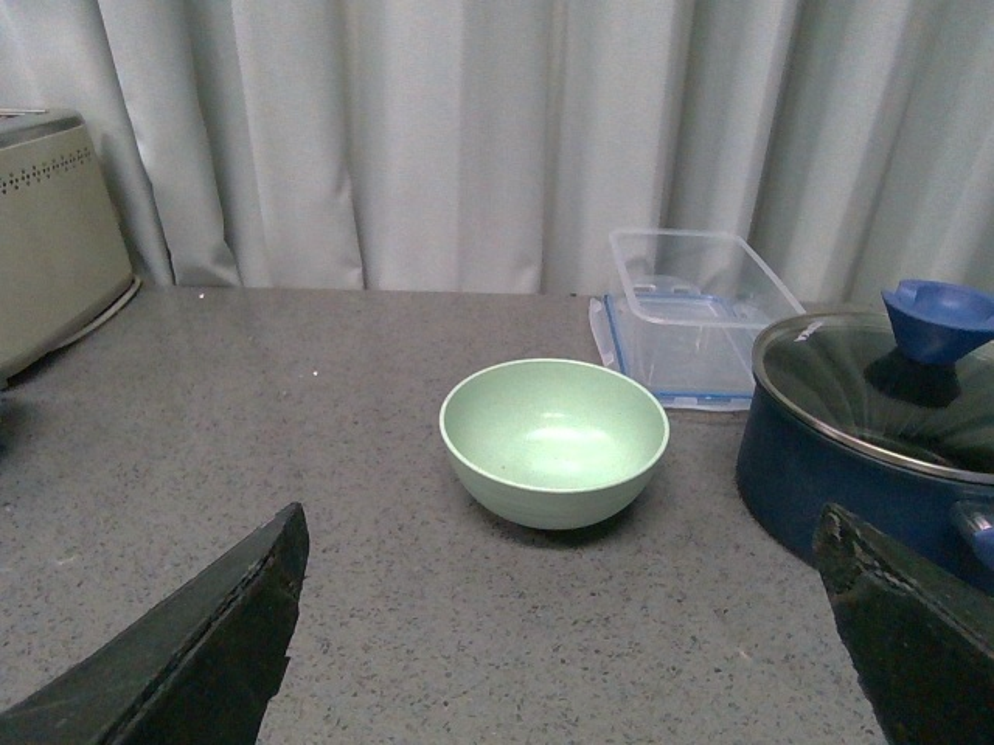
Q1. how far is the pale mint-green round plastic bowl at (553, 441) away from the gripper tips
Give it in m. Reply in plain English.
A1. roughly 0.337m

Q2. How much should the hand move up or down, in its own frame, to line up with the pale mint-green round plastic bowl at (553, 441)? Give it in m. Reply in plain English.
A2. You'd move 0.185m down.

